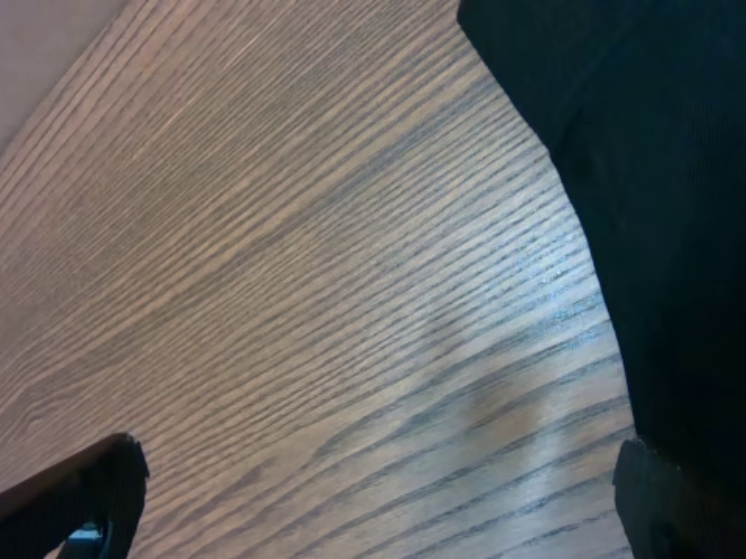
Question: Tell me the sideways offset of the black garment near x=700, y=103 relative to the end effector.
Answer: 8.8 cm to the right to line up with the black garment near x=700, y=103.

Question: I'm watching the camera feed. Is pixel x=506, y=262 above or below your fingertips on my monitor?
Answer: In the shot, pixel x=506, y=262 is above the fingertips.

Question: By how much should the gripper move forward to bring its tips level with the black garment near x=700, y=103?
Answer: About 7.5 cm.

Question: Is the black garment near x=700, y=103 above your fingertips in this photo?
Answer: Yes.

